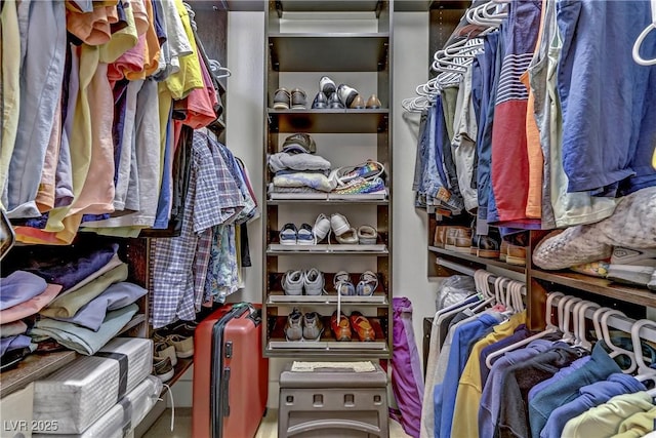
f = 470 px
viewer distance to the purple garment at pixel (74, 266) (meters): 1.39
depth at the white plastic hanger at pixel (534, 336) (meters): 1.35
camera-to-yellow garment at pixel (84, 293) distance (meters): 1.36
